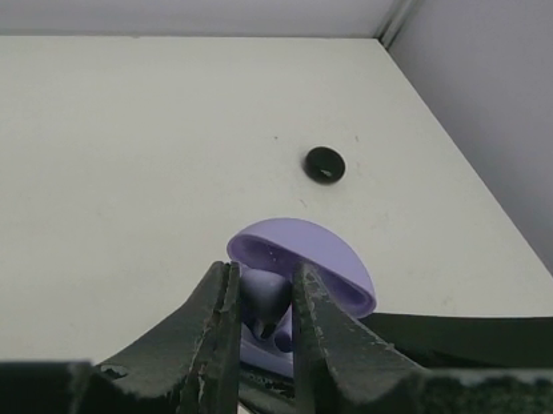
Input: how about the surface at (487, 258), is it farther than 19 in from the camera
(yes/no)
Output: yes
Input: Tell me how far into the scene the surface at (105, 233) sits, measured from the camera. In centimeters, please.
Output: 47.9 cm
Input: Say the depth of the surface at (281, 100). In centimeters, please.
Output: 68.0 cm
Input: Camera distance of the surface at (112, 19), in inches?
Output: 25.7 in
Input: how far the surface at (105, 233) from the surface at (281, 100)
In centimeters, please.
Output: 30.6 cm
